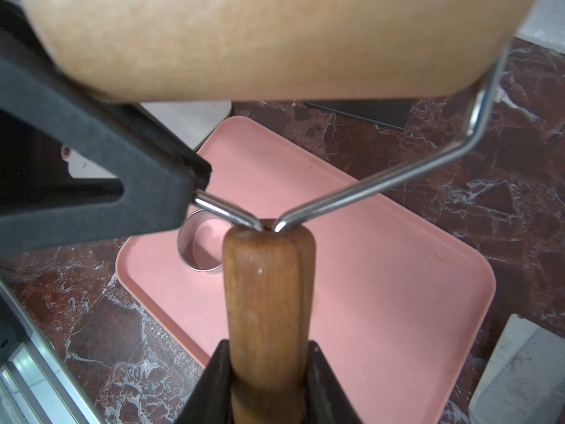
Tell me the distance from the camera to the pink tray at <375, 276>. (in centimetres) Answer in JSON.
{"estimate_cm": 28.3}
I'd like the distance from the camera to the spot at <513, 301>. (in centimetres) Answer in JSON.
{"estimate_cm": 27.3}
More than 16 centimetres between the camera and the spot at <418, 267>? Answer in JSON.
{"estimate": true}
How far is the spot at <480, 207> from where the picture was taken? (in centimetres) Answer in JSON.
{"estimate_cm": 30.4}
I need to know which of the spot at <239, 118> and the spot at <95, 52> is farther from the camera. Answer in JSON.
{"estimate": "spot at <239, 118>"}
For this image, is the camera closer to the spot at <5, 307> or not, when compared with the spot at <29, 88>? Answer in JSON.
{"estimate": false}
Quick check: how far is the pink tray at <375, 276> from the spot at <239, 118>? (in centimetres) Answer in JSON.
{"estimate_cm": 26.8}
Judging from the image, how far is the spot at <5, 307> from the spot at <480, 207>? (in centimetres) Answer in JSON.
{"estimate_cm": 62.2}
